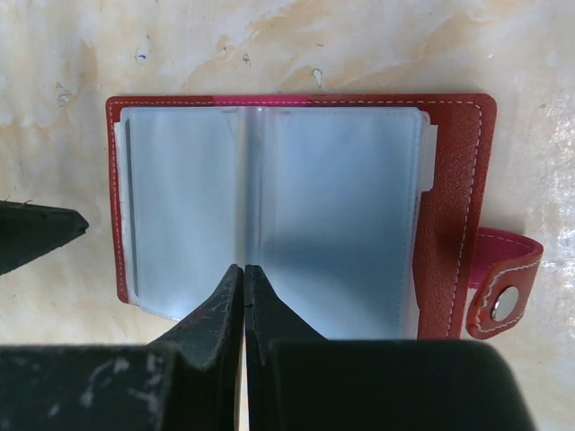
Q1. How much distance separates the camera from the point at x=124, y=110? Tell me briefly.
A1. Estimated at 17.1 cm.

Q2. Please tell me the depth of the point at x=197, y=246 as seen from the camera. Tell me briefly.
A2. 16.5 cm, roughly.

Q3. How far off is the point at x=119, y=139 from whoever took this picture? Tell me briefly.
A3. 17.4 cm, roughly.

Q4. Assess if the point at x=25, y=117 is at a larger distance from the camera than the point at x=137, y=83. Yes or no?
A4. Yes.

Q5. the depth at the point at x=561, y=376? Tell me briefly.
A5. Roughly 13.2 cm.

